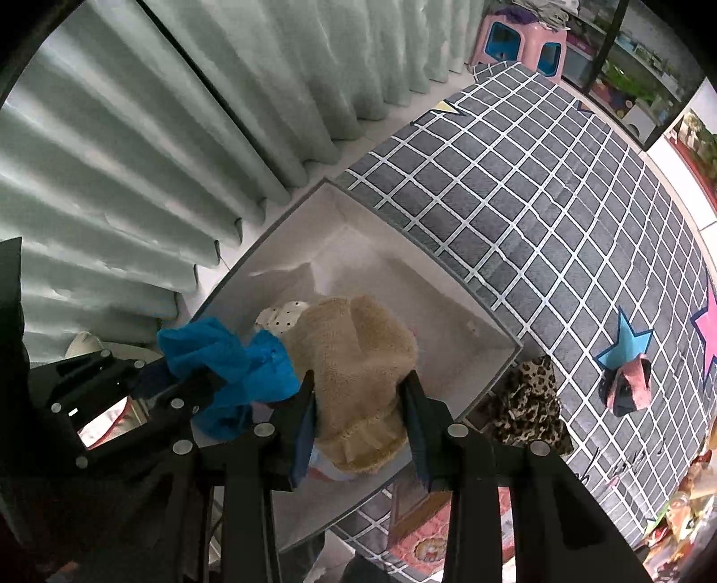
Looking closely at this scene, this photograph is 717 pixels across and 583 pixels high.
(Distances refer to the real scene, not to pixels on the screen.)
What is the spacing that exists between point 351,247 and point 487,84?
1.191ft

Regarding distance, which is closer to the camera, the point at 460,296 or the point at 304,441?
the point at 304,441

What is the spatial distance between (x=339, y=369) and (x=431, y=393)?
18.6 centimetres

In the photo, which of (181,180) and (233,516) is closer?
(233,516)

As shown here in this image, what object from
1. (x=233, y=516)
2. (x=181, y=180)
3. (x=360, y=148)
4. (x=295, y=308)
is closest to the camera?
(x=233, y=516)

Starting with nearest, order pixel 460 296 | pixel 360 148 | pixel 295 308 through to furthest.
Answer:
pixel 460 296
pixel 295 308
pixel 360 148

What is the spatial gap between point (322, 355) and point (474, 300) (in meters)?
0.125

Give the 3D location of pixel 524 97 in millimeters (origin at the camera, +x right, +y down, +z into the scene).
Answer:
(262, -336, 289)

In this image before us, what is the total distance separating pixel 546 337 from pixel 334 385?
10.19 inches

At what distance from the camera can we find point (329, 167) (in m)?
0.935

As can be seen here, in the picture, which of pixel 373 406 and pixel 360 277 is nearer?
pixel 373 406

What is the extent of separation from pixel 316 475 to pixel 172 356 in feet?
0.667

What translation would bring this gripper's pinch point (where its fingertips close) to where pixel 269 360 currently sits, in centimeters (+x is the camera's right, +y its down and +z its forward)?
(-6.8, 0.3, 6.2)

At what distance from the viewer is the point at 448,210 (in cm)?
28.6

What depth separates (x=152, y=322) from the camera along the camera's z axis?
88.4 cm

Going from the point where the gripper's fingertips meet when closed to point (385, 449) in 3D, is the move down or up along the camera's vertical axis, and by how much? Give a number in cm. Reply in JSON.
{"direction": "down", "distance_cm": 2.3}

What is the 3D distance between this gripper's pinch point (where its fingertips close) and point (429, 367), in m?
0.149

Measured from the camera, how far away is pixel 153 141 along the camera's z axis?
0.425m

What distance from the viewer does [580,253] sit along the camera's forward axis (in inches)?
10.01

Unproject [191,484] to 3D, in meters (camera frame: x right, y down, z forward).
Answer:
(-0.045, 0.047, 0.051)

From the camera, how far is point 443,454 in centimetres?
6.9

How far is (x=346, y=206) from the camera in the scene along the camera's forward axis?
0.769 ft

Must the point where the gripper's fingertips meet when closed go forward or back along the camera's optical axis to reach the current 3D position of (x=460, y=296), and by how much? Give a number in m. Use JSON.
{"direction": "forward", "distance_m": 0.072}

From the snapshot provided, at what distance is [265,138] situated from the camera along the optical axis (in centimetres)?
65.3

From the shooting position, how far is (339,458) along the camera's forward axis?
0.341ft

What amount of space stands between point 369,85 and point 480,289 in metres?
0.900

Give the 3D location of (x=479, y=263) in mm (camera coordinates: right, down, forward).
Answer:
(126, -46, 272)
